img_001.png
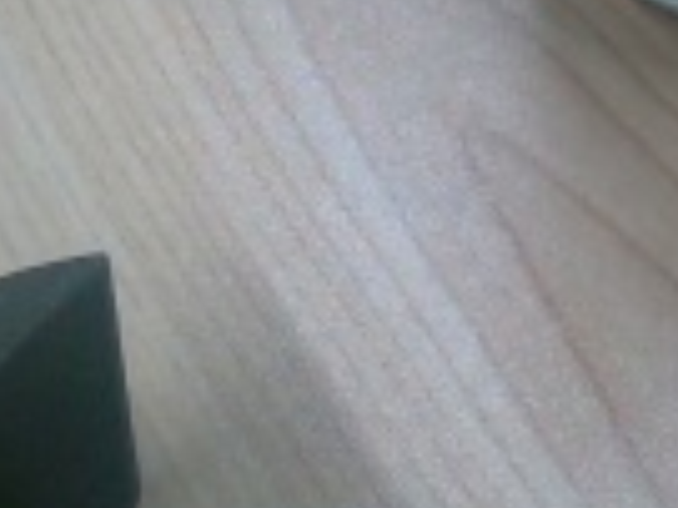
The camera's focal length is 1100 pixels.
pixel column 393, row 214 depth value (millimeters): 107
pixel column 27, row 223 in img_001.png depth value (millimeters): 113
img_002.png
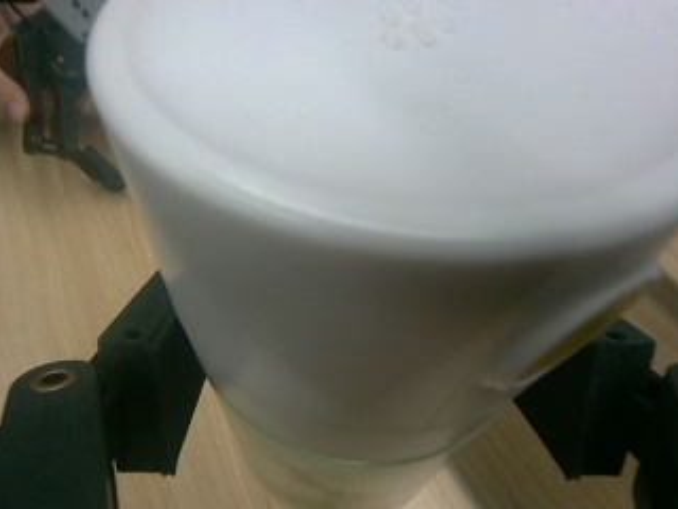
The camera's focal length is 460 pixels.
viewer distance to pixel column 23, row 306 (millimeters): 276
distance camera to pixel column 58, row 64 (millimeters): 295
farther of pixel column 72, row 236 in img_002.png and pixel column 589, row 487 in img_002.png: pixel column 72, row 236 in img_002.png
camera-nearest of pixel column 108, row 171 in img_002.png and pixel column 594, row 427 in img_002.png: pixel column 594, row 427 in img_002.png
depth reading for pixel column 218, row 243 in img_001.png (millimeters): 108
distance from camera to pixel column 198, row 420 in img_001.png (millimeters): 101
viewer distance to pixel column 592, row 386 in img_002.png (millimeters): 74
